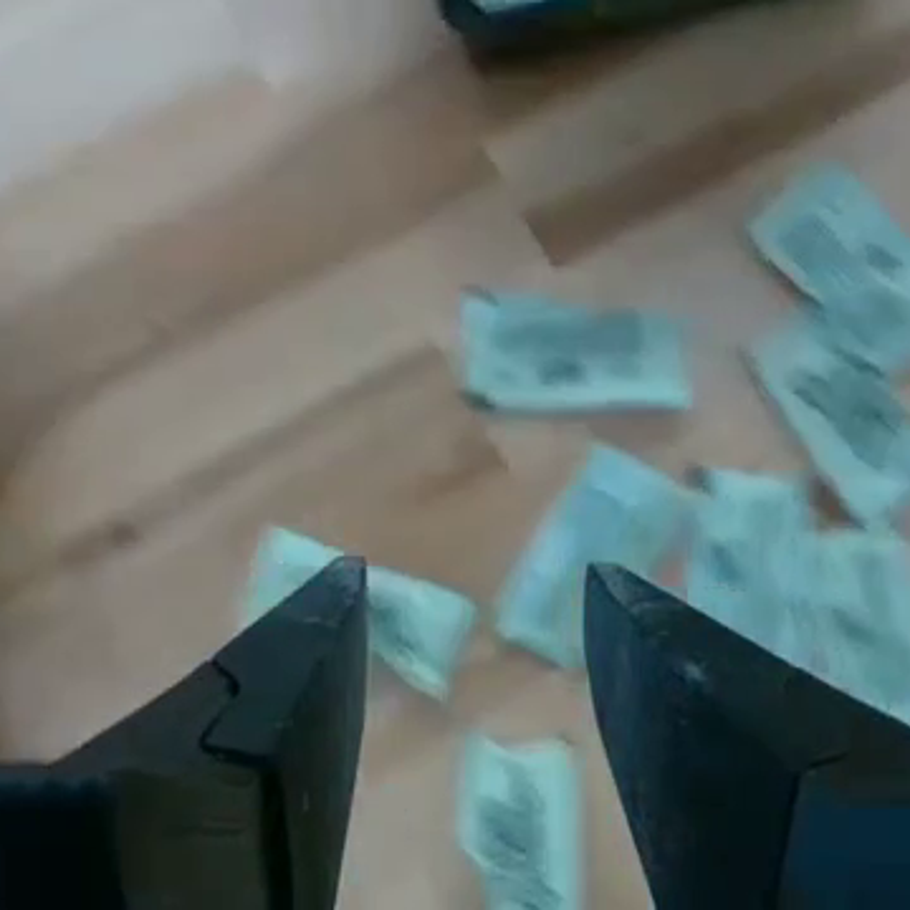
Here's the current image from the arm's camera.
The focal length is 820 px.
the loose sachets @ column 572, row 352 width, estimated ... 3.1 cm
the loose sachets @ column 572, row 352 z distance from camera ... 24.0 cm
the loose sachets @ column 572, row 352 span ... 6.6 cm
